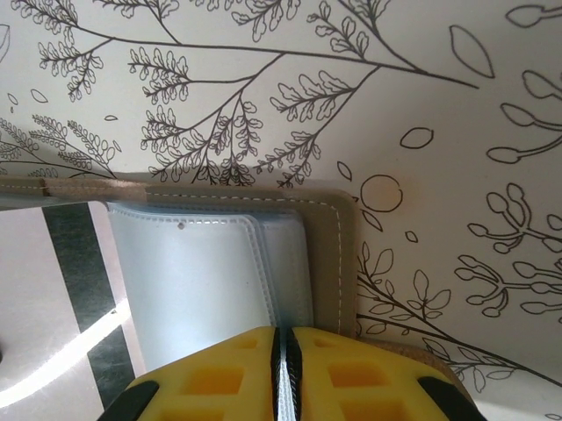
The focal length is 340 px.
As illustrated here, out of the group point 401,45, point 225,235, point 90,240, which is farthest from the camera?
point 90,240

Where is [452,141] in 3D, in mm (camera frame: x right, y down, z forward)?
(33, -13, 66)

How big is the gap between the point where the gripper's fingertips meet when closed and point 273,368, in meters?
0.02

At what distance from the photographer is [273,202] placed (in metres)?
0.09

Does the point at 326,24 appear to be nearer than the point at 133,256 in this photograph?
Yes

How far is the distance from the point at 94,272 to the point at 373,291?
0.09m

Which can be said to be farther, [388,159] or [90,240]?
[90,240]

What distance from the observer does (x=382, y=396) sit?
0.189 feet

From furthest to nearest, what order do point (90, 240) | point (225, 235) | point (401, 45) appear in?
1. point (90, 240)
2. point (225, 235)
3. point (401, 45)

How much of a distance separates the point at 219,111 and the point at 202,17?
2.1cm

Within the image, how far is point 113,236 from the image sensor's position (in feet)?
0.36

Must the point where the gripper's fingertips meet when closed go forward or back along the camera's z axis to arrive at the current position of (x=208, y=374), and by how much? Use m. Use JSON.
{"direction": "back", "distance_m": 0.024}

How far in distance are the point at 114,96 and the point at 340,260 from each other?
0.249ft

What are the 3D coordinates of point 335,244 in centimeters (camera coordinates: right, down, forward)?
(1.3, 0.8, 8.4)

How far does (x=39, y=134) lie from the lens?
11.2cm

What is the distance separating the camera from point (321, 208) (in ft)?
0.27

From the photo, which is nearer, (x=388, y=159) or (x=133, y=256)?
(x=388, y=159)

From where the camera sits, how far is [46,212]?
0.390 feet

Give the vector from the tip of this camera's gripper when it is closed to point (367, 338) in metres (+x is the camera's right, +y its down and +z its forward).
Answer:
(0.021, -0.002, -0.003)

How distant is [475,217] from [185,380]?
65mm

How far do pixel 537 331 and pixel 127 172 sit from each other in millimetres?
112

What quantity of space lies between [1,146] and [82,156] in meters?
0.04

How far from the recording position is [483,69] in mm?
61

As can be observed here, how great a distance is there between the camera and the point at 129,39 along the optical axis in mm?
86

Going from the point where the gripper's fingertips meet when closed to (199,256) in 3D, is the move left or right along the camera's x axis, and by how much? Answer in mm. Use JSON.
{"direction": "left", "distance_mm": 24}

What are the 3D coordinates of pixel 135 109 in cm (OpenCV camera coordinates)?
(-4.0, -2.8, 9.3)

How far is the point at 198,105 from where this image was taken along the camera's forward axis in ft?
0.28
